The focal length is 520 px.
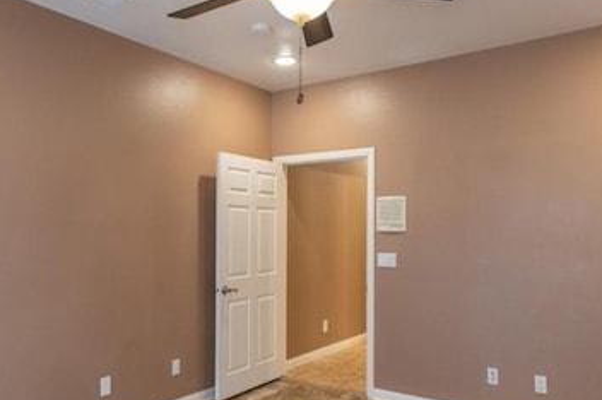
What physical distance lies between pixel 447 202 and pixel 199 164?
2.08 meters

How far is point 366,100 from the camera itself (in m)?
4.81

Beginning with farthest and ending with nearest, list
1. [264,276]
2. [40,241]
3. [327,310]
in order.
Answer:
[327,310]
[264,276]
[40,241]

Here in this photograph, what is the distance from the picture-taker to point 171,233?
4.17m

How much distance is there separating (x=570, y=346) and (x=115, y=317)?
3249mm

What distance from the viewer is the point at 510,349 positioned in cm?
403

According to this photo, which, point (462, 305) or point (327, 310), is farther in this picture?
point (327, 310)

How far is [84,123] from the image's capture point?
3511 mm

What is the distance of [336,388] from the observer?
4.85 m

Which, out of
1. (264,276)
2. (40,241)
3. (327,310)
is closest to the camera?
(40,241)

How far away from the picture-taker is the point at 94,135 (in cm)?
358

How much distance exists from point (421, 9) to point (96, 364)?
320 centimetres

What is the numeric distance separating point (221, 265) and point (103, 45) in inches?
76.2

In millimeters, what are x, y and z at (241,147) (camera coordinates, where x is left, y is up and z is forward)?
(574, 486, 4996)

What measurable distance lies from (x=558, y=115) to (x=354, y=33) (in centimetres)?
157

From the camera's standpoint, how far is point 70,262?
3.36m

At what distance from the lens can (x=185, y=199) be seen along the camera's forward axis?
170 inches

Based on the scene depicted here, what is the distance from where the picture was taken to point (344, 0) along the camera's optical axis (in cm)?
333

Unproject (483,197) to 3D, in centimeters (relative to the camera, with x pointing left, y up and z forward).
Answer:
(-140, 1, 423)

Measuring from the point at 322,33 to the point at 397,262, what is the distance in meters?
2.39

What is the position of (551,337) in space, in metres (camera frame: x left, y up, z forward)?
(-1.79, -1.00, 3.89)

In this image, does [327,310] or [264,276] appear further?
[327,310]

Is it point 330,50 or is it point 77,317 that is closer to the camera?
point 77,317
